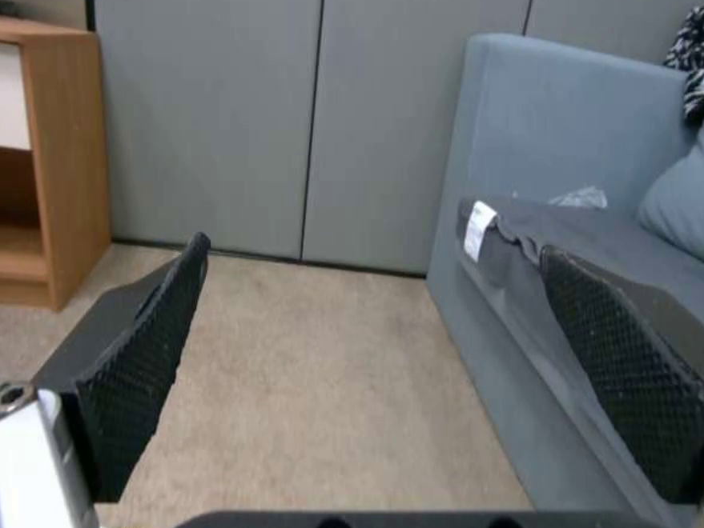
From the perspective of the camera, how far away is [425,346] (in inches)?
38.47

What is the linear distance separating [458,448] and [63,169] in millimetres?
936

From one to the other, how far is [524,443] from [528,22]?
2.848 ft

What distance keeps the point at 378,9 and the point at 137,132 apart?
2.297 feet

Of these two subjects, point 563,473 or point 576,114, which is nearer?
point 563,473

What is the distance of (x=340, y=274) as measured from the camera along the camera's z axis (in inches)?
47.57

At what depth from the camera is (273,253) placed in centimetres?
120.7

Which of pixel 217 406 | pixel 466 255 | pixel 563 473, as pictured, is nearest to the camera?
pixel 563 473

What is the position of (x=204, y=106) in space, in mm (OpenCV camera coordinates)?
(-403, -323, 1055)

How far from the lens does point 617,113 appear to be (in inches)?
38.86

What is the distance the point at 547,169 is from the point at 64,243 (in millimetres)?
1166

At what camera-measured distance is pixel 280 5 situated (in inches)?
39.65

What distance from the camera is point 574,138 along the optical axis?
0.99 metres

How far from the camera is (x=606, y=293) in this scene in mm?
94

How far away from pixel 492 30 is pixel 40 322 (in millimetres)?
1223

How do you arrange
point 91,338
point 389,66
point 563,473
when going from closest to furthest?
point 91,338 < point 563,473 < point 389,66

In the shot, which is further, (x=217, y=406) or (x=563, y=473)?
(x=217, y=406)

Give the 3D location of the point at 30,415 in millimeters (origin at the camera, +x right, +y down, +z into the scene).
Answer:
(-55, 19, 65)

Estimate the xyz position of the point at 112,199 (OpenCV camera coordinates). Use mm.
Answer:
(-683, -138, 1092)

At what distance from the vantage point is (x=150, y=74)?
1.01 metres

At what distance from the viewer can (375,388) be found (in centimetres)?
82.3

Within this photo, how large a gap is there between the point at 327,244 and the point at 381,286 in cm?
19.5
